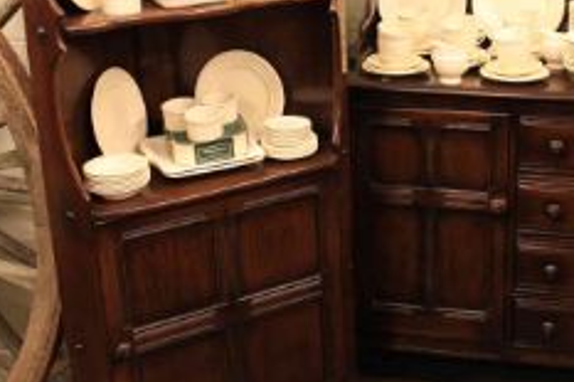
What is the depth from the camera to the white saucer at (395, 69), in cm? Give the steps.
Opposite edges: (361, 64), (431, 66)
True span parallel to the image plane ≈ 21.2 cm
Span in the image = √((431 − 361)² + (66 − 64)²) = 70 px
Focal length ≈ 960 px
Distance from the camera = focal length × true span ÷ span in the image = 960 × 21.2 ÷ 70 = 290.7 cm
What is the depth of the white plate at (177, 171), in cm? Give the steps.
Opposite edges: (140, 151), (263, 159)
True span parallel to the image plane ≈ 31.2 cm
Span in the image = √((263 − 140)² + (159 − 151)²) = 123 px
Distance from the camera = focal length × true span ÷ span in the image = 960 × 31.2 ÷ 123 = 243.5 cm
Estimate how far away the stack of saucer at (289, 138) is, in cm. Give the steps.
Opposite edges: (259, 138), (318, 138)
True span parallel to the image plane ≈ 15.2 cm
Span in the image = 318 − 259 = 59 px
Distance from the camera = focal length × true span ÷ span in the image = 960 × 15.2 ÷ 59 = 247.3 cm
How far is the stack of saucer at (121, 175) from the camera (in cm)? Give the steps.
Opposite edges: (83, 175), (151, 175)
True span parallel to the image plane ≈ 16.3 cm
Span in the image = 151 − 83 = 68 px
Distance from the camera = focal length × true span ÷ span in the image = 960 × 16.3 ÷ 68 = 230.1 cm
